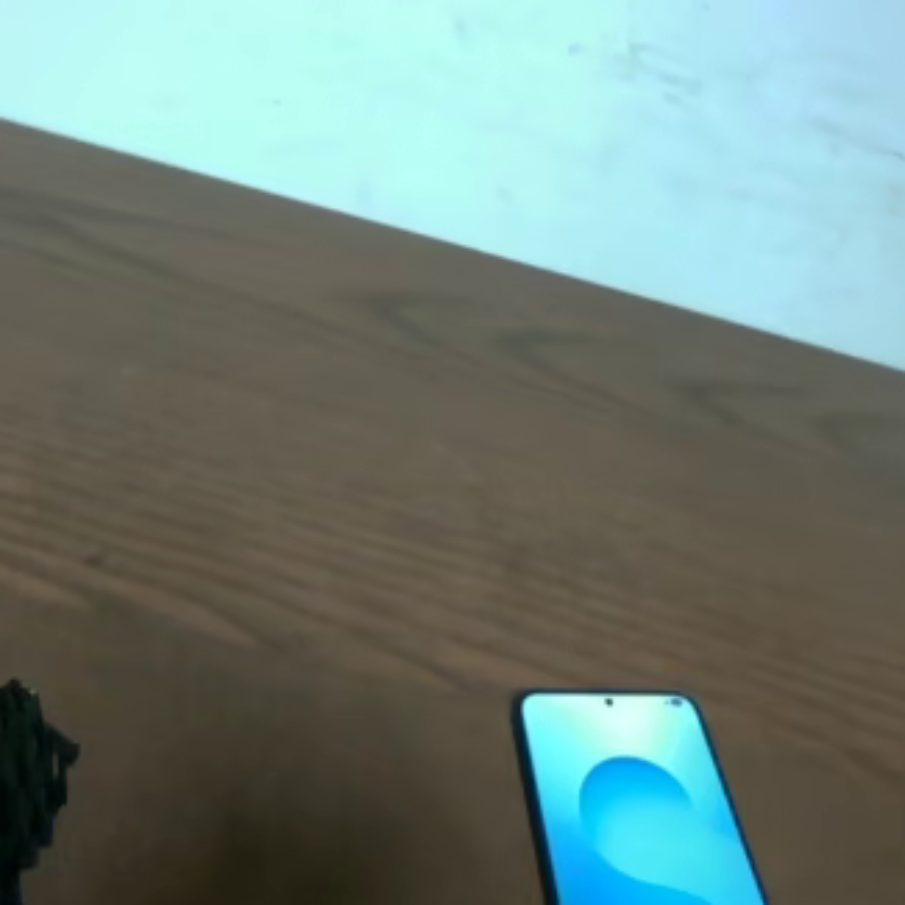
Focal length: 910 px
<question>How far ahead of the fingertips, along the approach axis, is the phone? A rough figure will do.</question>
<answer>13cm</answer>
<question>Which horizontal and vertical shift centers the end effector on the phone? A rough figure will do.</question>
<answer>5cm to the right; 18cm down</answer>
